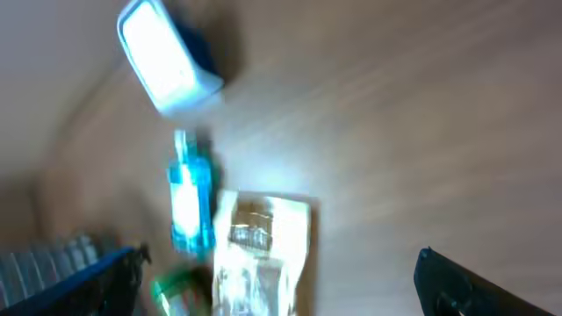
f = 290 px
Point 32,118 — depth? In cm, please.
56.4 centimeters.
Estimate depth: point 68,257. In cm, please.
51.4 centimeters.
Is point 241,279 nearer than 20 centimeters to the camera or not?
Nope.
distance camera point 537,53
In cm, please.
22.5 centimeters.
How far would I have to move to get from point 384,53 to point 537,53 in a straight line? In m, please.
0.119 meters.
